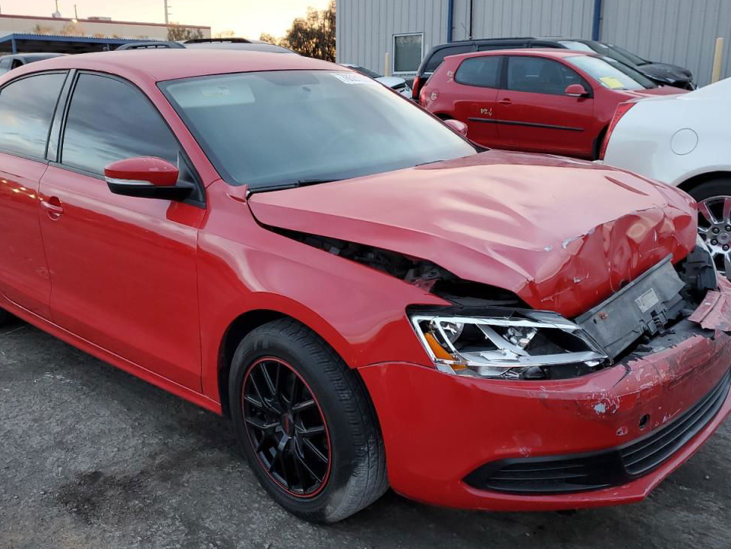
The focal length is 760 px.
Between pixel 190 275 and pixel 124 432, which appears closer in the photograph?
pixel 190 275

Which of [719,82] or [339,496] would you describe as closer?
[339,496]

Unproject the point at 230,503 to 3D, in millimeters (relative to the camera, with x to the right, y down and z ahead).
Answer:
(-514, 873, 2870)

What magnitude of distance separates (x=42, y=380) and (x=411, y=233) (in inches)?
101

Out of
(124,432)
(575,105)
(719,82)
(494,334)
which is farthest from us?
(575,105)

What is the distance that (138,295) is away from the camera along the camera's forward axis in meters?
3.19

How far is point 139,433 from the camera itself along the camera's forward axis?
342 cm

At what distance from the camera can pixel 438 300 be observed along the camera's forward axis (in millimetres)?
2280

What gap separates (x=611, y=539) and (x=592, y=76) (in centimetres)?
691

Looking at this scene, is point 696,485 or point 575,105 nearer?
point 696,485

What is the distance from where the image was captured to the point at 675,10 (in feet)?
52.8

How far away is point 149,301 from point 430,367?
4.68ft

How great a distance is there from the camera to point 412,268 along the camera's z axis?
239 cm

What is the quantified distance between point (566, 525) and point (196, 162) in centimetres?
192

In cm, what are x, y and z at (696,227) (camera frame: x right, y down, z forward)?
(134, -19, 319)

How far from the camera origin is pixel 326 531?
271cm

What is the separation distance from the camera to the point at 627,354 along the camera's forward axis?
241cm

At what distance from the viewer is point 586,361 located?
2267 millimetres

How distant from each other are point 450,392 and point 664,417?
705 millimetres

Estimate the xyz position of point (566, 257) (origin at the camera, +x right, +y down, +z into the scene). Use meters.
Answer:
(0.61, -0.05, 2.36)

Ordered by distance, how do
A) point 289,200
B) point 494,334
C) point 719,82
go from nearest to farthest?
1. point 494,334
2. point 289,200
3. point 719,82

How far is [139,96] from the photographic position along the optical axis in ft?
10.8

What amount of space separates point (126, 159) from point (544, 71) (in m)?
6.87
